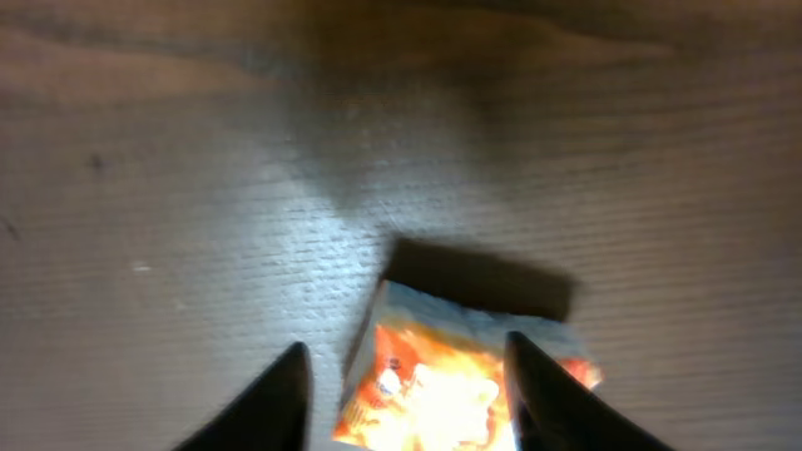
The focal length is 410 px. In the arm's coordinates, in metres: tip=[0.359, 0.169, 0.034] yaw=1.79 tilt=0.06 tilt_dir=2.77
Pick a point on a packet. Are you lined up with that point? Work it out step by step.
Packet: at (424, 393)
Going straight down, the gripper lands at: (394, 313)
Gap right in the picture ≈ 0.009 m
Gap up in the picture ≈ -0.025 m
Picture right, in the arm's axes = (cos(yaw), sin(yaw)) = (cos(1.79), sin(1.79)) = (-0.217, 0.976)
Picture up, in the arm's axes = (-sin(yaw), cos(yaw)) = (-0.976, -0.217)
Move = gap right · picture right + gap up · picture up = 0.009 · (-0.217, 0.976) + (-0.025) · (-0.976, -0.217) = (0.022, 0.014) m
Target = tip + move = (0.359, 0.169) + (0.022, 0.014) = (0.381, 0.183) m
Distance to move = √(0.022² + 0.014²) = 0.026 m
Lined up (within 0.02 m)? 0.026 ≥ 0.02, so no
